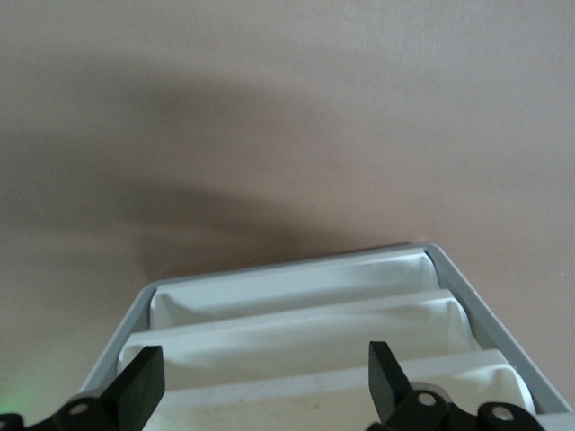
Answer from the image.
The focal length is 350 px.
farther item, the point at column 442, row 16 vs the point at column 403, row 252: the point at column 403, row 252
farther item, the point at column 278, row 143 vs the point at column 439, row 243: the point at column 439, row 243
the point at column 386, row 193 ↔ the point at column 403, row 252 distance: 57 millimetres
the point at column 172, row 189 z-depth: 302 millimetres
